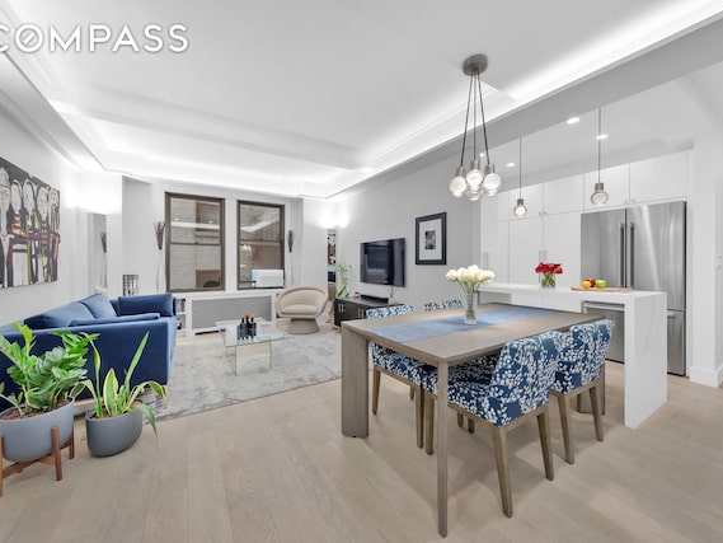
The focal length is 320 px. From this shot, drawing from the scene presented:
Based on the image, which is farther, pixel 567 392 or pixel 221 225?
pixel 221 225

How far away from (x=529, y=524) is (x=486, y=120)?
3053mm

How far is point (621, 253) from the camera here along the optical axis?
365 cm

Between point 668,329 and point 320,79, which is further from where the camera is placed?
point 668,329

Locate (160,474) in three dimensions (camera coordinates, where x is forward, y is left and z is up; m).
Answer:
(1.85, 1.15, -1.17)

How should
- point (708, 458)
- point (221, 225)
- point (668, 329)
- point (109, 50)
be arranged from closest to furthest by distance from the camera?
point (708, 458), point (109, 50), point (668, 329), point (221, 225)

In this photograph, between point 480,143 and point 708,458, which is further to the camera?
point 480,143

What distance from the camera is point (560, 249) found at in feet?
13.8

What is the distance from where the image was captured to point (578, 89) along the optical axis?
240cm

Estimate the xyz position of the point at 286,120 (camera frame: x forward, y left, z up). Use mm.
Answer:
(3570, 832, 1684)

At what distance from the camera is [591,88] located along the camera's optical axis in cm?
237

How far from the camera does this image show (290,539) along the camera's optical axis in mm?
1409

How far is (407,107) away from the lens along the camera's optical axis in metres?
3.28

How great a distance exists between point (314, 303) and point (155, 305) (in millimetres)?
2381

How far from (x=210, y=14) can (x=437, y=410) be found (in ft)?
8.86

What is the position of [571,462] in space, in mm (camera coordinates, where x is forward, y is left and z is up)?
(1906, -1267, -1151)

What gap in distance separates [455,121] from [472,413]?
9.47ft

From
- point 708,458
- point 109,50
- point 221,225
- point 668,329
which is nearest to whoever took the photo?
point 708,458

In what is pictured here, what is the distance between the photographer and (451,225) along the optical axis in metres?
4.16

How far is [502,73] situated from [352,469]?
2.95 metres

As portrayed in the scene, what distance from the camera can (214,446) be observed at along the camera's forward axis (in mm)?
2124

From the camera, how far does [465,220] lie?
3956mm

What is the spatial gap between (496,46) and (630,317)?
83.9 inches
